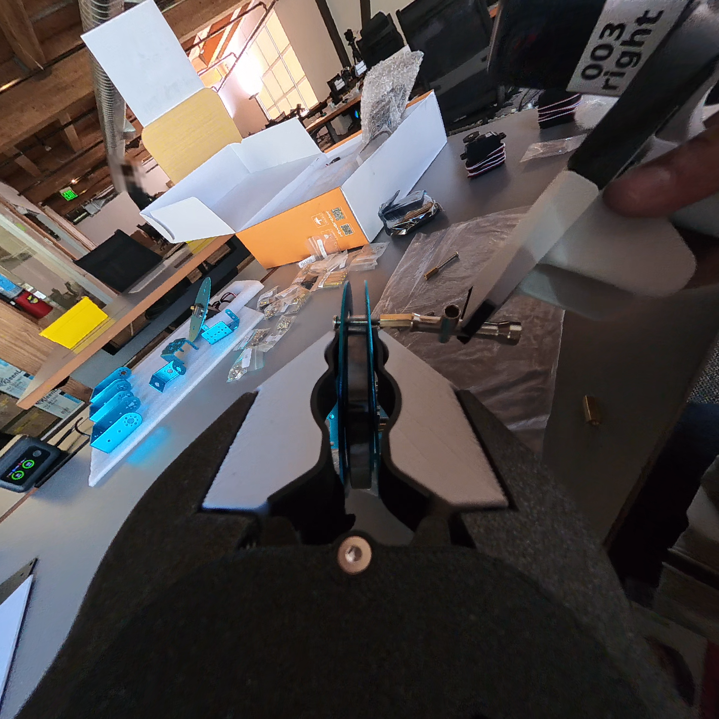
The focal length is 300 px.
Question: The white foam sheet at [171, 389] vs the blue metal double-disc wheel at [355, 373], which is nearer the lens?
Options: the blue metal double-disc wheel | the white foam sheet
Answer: the blue metal double-disc wheel

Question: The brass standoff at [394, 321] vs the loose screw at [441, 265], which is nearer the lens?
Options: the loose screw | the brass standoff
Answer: the brass standoff

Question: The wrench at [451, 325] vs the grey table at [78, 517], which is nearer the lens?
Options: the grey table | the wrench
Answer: the wrench

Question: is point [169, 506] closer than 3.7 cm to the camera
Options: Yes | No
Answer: No

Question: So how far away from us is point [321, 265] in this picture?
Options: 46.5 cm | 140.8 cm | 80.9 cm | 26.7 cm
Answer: 46.5 cm

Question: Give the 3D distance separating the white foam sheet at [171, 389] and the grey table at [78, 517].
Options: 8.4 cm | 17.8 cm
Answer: 17.8 cm

